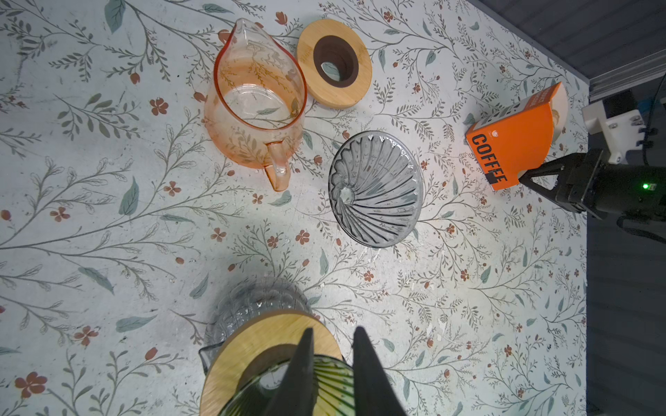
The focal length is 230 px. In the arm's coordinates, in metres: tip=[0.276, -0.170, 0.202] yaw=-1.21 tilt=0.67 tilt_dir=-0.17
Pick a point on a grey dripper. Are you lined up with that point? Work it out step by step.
Grey dripper: pixel (375, 187)
Going straight down, the gripper lands at: (269, 271)
Error right in the picture ≈ 0.126 m
Error up in the picture ≈ 0.095 m
Picture right, in the arm's axes = (cos(yaw), sin(yaw)) = (cos(-1.21), sin(-1.21)) = (0.353, -0.936)
Picture up, in the arm's axes = (-sin(yaw), cos(yaw)) = (0.936, 0.353)
Move = error right × picture right + error up × picture up = 0.126 × (0.353, -0.936) + 0.095 × (0.936, 0.353) = (0.133, -0.084) m
Target = tip + move = (0.276, -0.170) + (0.133, -0.084) = (0.409, -0.254) m
Length of the move = √(0.133² + (-0.084)²) = 0.157 m
Lined up (within 0.02 m)? 0.157 ≥ 0.02, so no
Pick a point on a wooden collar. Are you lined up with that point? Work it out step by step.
Wooden collar: pixel (245, 346)
Going straight down, the gripper lands at: (269, 271)
Error right in the picture ≈ -0.028 m
Error up in the picture ≈ -0.030 m
Picture right, in the arm's axes = (cos(yaw), sin(yaw)) = (cos(-1.21), sin(-1.21)) = (0.353, -0.936)
Picture up, in the arm's axes = (-sin(yaw), cos(yaw)) = (0.936, 0.353)
Move = error right × picture right + error up × picture up = -0.028 × (0.353, -0.936) + (-0.030) × (0.936, 0.353) = (-0.038, 0.016) m
Target = tip + move = (0.276, -0.170) + (-0.038, 0.016) = (0.238, -0.154) m
Length of the move = √((-0.038)² + 0.016²) = 0.041 m
Lined up (within 0.02 m)? 0.041 ≥ 0.02, so no
